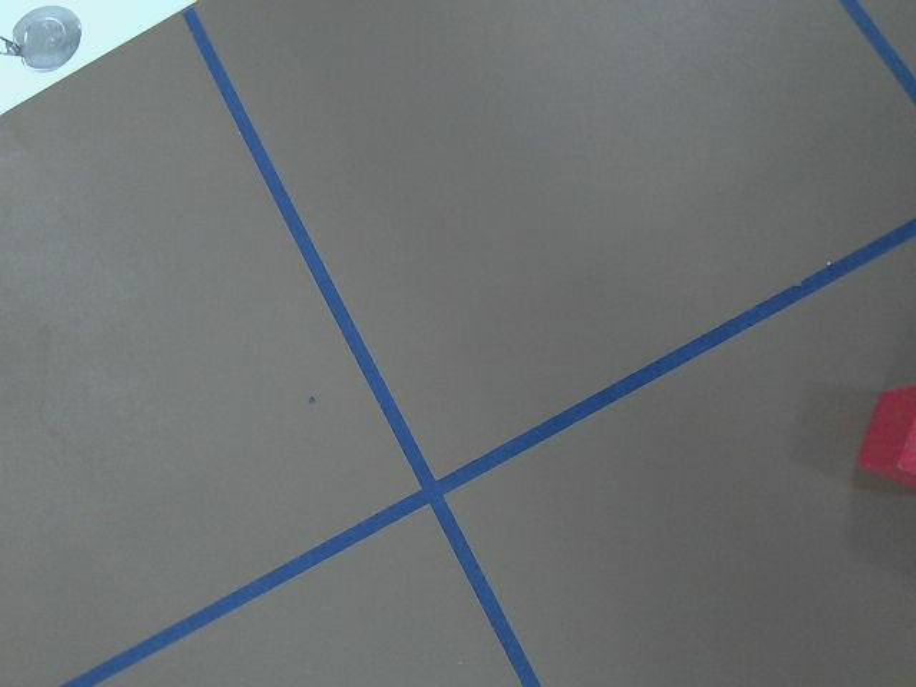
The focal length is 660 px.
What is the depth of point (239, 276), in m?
0.466
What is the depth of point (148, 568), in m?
0.443
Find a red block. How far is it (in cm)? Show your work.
Pixel: (889, 450)
Endpoints: (886, 392), (886, 477)
Size in pixels = 477 - 392 = 85 px
True size ≈ 5.1 cm
Depth = focal length * true size / size in pixels = 660 * 5.1 / 85 = 39.6 cm
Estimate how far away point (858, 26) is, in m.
0.444
